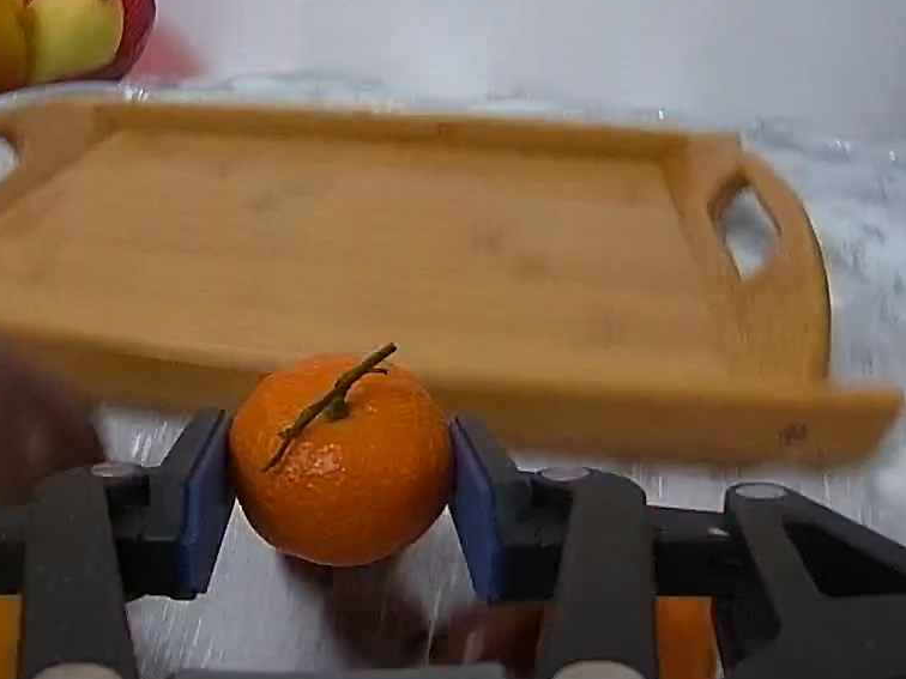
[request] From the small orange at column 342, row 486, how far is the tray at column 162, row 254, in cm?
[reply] 23.5
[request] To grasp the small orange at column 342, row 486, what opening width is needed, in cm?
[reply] 3.3
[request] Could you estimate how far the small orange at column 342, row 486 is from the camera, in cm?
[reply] 12.4
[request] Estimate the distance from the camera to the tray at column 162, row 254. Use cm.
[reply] 34.6
